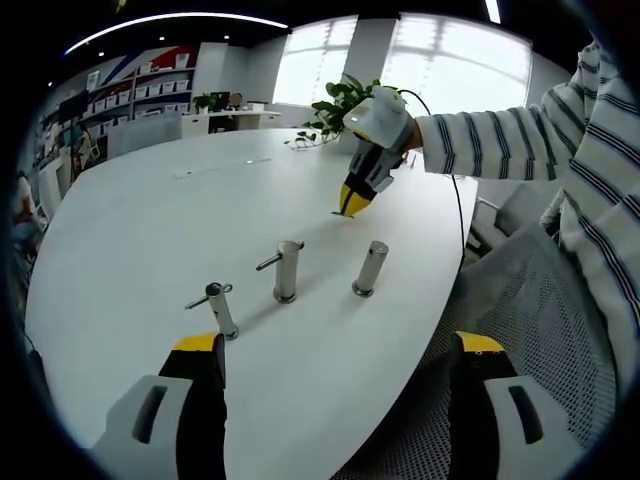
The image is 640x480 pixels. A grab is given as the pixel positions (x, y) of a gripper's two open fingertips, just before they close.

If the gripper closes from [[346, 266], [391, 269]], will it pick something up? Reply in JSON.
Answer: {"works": true}

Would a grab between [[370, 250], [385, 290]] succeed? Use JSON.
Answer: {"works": true}

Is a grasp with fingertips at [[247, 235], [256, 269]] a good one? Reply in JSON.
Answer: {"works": false, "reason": "misses"}

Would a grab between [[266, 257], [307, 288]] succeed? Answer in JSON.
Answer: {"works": true}

